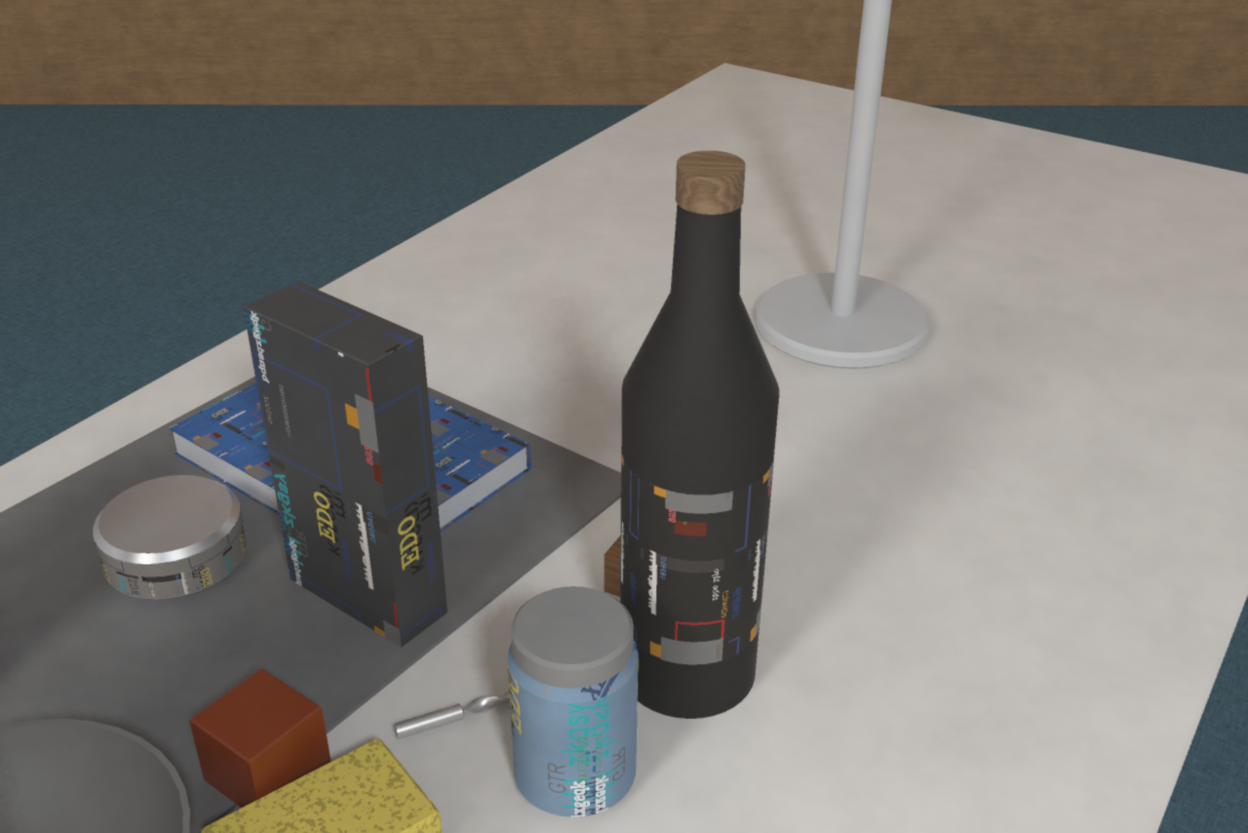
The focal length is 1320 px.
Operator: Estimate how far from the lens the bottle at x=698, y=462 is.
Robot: Roughly 613 mm.
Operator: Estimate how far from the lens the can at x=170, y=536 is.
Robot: Roughly 772 mm.
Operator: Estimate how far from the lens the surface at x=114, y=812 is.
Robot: Roughly 630 mm.
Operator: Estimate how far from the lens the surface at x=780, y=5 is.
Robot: Roughly 3361 mm.
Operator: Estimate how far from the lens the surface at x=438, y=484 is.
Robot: Roughly 840 mm.
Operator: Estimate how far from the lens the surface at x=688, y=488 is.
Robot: Roughly 622 mm.
